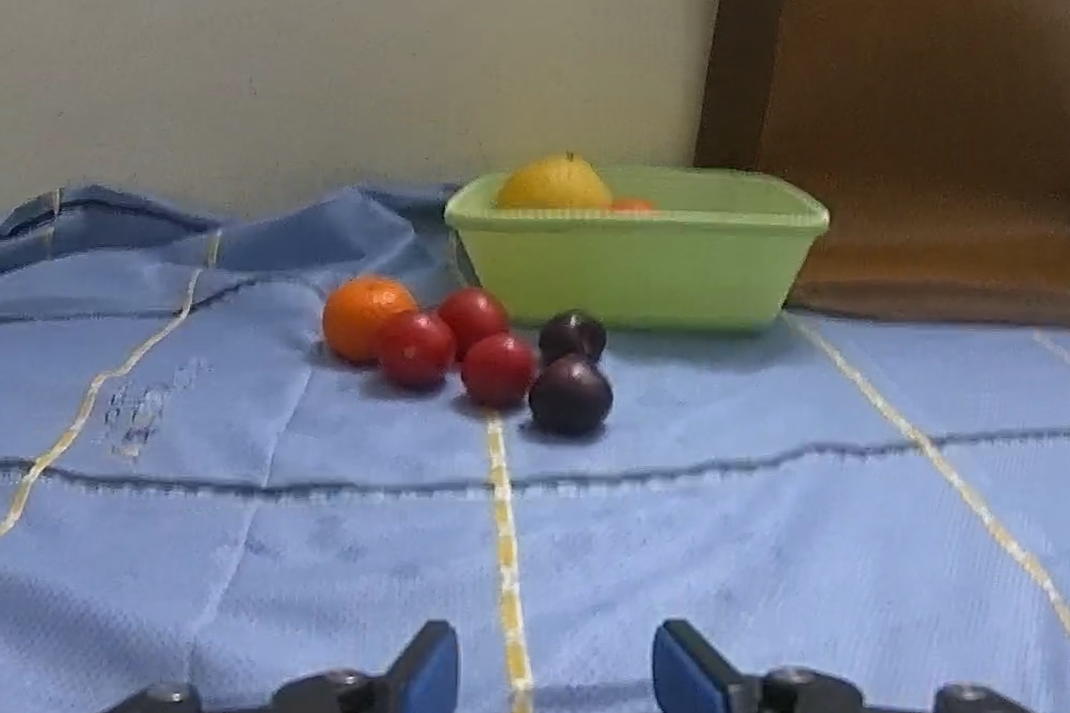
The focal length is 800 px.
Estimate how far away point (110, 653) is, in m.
0.160
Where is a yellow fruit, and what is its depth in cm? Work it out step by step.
Position in the image: (557, 182)
Edges: (506, 181), (603, 181)
Apparent span = 603 − 506 = 97 px
Physical span ≈ 5.3 cm
Depth = focal length × physical span / apparent span = 800 × 5.3 / 97 = 43.7 cm
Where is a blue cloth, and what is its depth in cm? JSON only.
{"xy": [907, 509], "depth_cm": 23.5}
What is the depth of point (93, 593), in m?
0.176
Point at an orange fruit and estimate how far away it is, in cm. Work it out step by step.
Position in the image: (367, 302)
Edges: (332, 351), (390, 280)
Apparent span = √((390 − 332)² + (351 − 280)²) = 92 px
Physical span ≈ 3.6 cm
Depth = focal length × physical span / apparent span = 800 × 3.6 / 92 = 31.3 cm
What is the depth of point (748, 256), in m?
0.323
